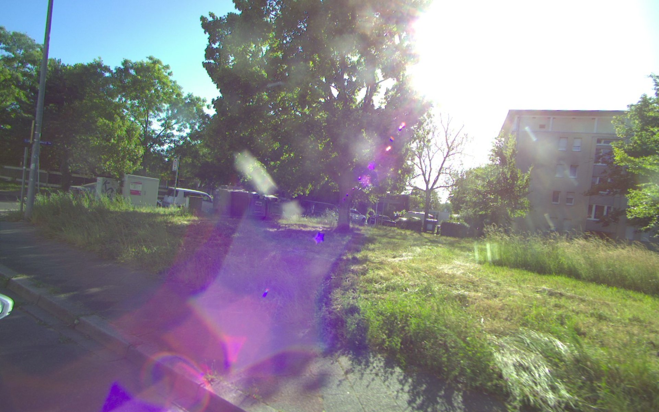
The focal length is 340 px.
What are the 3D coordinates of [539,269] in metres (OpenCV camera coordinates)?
(5.97, 1.50, 9.69)

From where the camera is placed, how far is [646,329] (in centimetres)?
481

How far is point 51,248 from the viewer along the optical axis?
6898mm

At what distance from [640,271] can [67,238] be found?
13962mm

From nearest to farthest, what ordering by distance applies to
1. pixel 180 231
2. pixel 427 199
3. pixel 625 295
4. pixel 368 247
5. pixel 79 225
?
pixel 625 295
pixel 79 225
pixel 180 231
pixel 368 247
pixel 427 199

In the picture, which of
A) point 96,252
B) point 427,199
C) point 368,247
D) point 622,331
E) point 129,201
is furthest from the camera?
point 427,199

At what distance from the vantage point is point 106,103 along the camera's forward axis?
78.9 ft

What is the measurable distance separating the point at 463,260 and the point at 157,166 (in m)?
29.1

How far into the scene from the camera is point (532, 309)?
17.0 ft

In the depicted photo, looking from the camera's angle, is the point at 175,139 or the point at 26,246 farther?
the point at 175,139

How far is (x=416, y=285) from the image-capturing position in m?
5.96

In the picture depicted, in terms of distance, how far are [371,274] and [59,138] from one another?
2577 centimetres

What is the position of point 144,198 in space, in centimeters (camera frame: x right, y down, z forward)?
(-860, -74, 1558)

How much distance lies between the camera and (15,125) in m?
21.5

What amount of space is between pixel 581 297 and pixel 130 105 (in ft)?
112

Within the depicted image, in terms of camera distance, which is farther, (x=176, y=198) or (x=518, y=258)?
(x=176, y=198)

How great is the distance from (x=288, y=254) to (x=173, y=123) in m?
29.2

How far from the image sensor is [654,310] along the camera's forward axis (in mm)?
6220

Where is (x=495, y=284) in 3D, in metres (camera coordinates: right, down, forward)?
(3.35, 1.35, 6.91)

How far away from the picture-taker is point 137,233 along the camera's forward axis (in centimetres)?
775

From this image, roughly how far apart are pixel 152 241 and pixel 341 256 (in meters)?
4.24

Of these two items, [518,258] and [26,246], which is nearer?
[26,246]

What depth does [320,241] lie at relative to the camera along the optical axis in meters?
11.6
